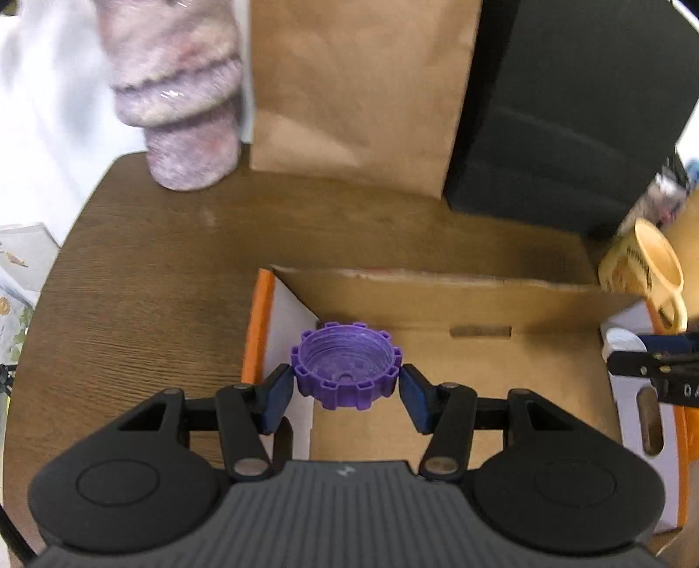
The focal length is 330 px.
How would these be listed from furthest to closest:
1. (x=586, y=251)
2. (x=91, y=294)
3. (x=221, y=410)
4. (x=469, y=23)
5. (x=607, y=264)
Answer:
(x=586, y=251) → (x=607, y=264) → (x=91, y=294) → (x=469, y=23) → (x=221, y=410)

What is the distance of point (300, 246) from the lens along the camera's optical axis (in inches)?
11.21

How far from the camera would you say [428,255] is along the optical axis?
0.293m

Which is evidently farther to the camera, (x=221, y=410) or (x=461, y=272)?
(x=461, y=272)

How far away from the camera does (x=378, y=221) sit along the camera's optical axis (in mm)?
308

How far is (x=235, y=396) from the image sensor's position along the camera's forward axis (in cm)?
9.6

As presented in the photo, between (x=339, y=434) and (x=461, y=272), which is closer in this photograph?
(x=339, y=434)

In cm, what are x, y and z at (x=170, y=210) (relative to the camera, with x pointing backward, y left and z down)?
(-29.6, 18.5, -8.4)

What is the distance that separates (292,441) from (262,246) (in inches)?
6.78

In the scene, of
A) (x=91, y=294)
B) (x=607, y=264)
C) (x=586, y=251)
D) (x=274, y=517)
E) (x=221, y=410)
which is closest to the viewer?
(x=274, y=517)

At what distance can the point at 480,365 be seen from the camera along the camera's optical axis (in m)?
0.236

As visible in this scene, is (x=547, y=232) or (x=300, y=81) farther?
(x=547, y=232)

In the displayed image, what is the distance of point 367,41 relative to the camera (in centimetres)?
22.0

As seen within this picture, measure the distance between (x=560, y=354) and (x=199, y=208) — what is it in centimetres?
37.5

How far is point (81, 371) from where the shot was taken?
20.0 centimetres

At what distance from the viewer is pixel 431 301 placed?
0.216 m

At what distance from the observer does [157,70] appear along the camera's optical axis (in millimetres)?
180

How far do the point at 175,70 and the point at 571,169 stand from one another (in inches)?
14.92

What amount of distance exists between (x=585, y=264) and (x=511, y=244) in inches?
4.39

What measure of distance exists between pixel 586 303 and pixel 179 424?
0.929 ft

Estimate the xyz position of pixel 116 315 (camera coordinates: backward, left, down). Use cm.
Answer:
(-23.1, 20.0, 2.0)

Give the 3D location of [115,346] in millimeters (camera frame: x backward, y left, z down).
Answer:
(-217, 191, 45)

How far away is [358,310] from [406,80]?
20.7 cm
